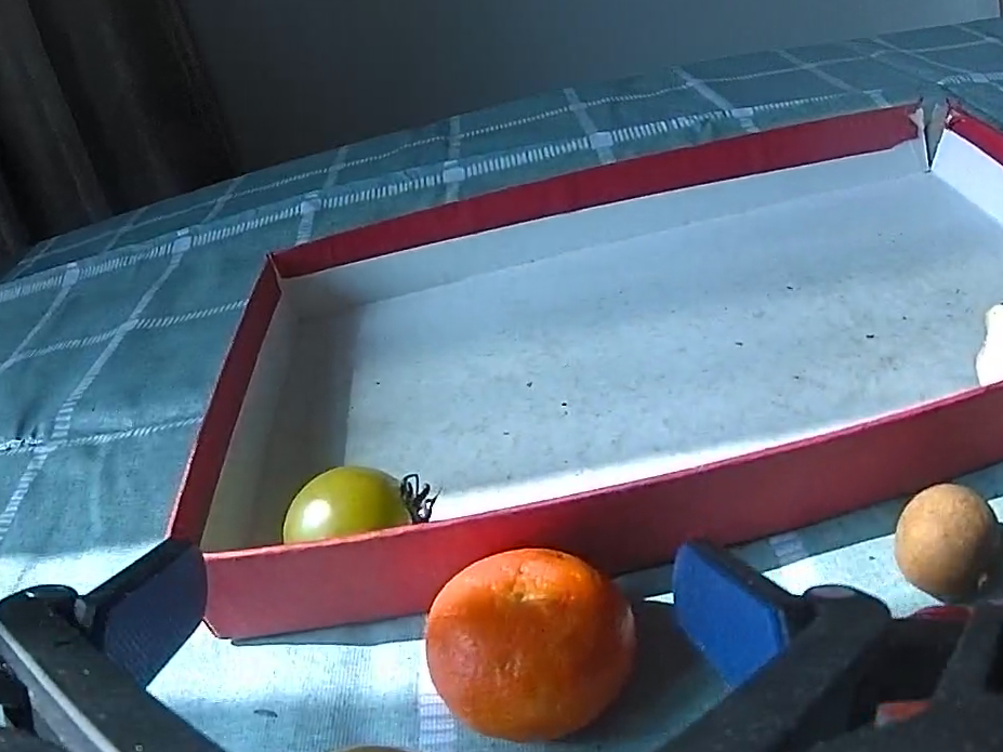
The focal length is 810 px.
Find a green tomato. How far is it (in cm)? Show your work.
Pixel: (347, 503)
Edges: (286, 510), (403, 493)
Apparent span = √((403 − 286)² + (510 − 493)²) = 118 px
Real span ≈ 3.0 cm
Distance = focal length × real span / apparent span = 810 × 3.0 / 118 = 20.6 cm
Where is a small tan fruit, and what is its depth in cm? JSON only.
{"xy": [946, 540], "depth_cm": 14.6}
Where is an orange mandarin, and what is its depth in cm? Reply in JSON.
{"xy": [527, 644], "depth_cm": 14.7}
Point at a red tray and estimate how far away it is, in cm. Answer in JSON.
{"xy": [678, 492], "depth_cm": 17.2}
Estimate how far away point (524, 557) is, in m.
0.17
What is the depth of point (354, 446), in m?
0.26
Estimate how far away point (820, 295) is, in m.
0.27
